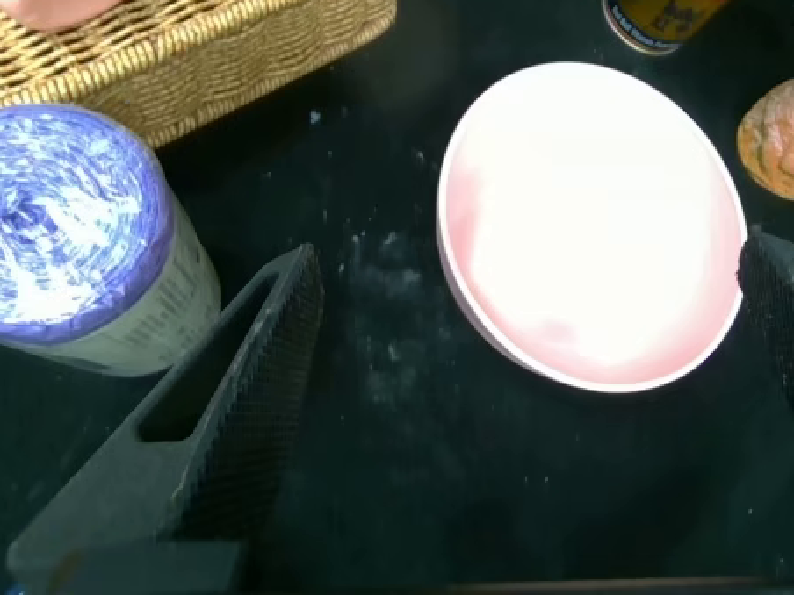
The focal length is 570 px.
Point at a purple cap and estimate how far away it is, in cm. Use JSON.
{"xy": [51, 193], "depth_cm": 14.3}
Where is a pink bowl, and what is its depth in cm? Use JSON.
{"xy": [591, 220], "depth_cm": 30.7}
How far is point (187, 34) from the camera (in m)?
0.21
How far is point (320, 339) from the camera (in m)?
0.27
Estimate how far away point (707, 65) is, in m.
0.39
